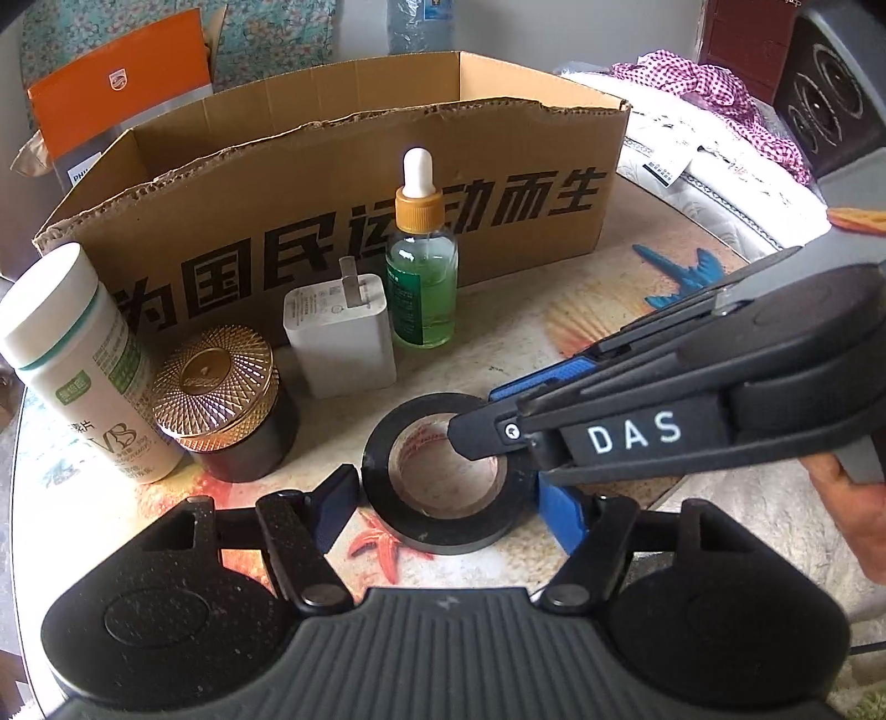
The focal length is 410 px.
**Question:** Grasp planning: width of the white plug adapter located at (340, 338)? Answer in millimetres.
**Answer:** 42 millimetres.

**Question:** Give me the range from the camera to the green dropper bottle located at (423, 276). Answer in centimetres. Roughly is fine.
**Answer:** 18 centimetres.

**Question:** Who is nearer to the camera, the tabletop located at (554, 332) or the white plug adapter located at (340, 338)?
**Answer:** The white plug adapter.

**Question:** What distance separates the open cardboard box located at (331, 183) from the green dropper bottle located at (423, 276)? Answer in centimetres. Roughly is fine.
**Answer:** 6 centimetres.

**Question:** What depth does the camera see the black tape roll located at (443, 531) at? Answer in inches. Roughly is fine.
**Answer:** 6 inches.

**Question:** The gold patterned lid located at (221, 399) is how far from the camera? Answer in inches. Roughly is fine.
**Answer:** 5 inches.

